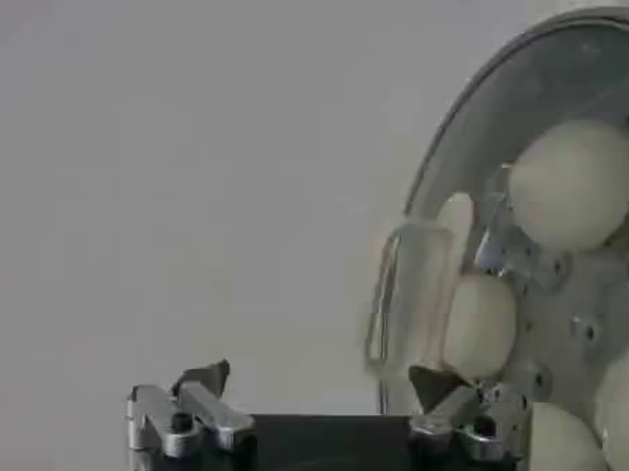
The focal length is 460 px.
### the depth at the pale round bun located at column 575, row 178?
11.0 inches or so.

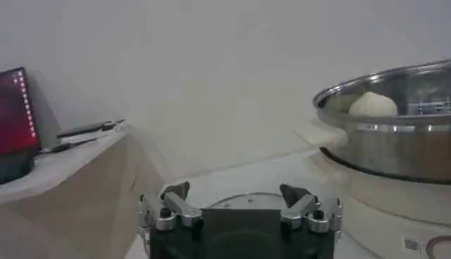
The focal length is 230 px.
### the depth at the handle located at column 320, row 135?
11.9 inches or so.

